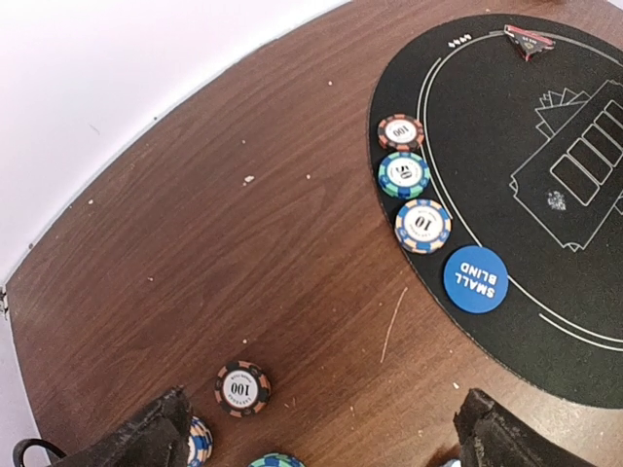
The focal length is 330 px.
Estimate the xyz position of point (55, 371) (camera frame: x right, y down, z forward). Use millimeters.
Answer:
(-277, 134, 248)

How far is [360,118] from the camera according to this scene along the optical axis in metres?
0.293

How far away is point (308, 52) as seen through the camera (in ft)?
1.158

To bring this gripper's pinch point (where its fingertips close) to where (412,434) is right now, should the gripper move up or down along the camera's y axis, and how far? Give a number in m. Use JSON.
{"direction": "down", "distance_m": 0.073}

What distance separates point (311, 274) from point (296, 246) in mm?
26

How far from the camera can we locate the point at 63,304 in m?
0.278

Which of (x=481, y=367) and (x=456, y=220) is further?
(x=456, y=220)

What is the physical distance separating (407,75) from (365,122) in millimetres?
81

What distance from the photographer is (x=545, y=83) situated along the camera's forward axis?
27.4 cm

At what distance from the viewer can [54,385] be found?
242 millimetres

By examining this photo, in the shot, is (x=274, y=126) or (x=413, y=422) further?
(x=274, y=126)

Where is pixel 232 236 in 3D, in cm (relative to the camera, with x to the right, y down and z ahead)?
(-7.4, -0.6, 26.7)

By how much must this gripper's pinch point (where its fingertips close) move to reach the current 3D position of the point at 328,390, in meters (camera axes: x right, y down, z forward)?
(0.004, 0.047, 0.114)

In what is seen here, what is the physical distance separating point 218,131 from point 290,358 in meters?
0.240

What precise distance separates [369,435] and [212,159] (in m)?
0.279

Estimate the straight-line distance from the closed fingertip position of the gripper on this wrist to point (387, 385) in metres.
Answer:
0.124

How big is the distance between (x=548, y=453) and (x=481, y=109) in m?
0.301

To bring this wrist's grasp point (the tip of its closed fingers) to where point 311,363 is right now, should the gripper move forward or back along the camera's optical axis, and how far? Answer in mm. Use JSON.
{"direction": "forward", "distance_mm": 124}

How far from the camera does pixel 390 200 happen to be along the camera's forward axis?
251 mm

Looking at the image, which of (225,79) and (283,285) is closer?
(283,285)

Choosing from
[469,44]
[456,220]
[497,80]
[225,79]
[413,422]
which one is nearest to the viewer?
[413,422]

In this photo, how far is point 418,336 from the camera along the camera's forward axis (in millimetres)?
210

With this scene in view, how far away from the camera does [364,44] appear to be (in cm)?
34.1

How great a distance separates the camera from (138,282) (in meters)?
0.268

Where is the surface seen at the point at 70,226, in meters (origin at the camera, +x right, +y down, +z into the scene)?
(-0.304, -0.021, 0.320)

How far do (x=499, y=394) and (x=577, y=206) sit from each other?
0.552ft

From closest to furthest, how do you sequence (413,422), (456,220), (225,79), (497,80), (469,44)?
(413,422), (456,220), (497,80), (469,44), (225,79)
